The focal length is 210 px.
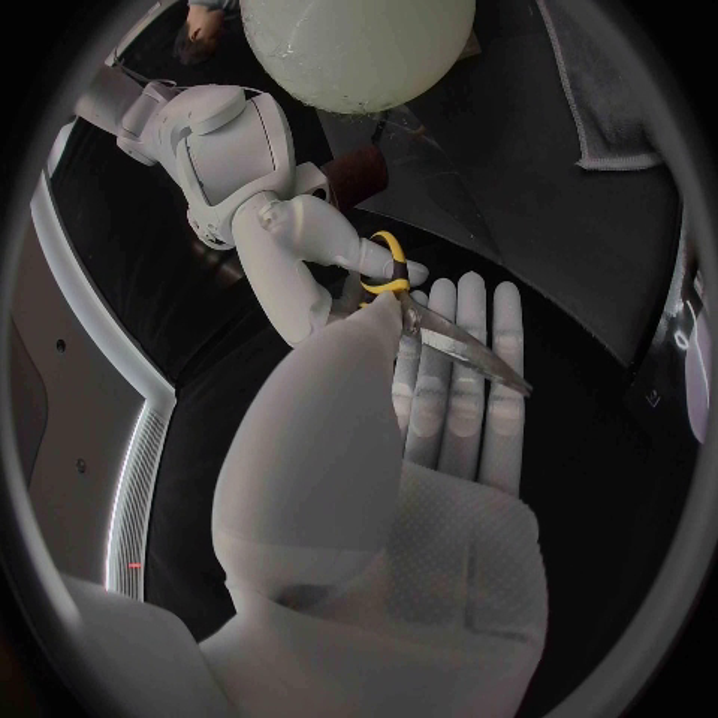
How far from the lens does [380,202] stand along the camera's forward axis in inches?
15.59

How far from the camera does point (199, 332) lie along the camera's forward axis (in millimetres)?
1061

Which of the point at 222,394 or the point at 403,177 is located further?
the point at 222,394

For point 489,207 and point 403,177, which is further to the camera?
point 403,177

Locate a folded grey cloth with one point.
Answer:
(597, 90)

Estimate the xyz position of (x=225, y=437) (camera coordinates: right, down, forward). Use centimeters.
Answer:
(-54.2, 25.3, 68.8)

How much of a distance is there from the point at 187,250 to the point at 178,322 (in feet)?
1.229

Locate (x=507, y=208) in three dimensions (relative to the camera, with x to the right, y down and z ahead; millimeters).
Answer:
(137, -111, 139)

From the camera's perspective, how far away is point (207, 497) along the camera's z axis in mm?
568

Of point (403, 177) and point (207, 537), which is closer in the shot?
point (403, 177)

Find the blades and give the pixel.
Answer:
(464, 349)

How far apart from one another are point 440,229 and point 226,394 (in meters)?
0.982

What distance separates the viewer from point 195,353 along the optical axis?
110.1cm

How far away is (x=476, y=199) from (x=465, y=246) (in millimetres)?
54

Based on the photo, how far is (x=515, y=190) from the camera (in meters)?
0.123

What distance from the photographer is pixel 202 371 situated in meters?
1.083

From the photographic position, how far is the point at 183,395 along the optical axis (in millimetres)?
1070

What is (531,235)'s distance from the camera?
0.128 m

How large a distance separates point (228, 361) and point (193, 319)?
37.7cm
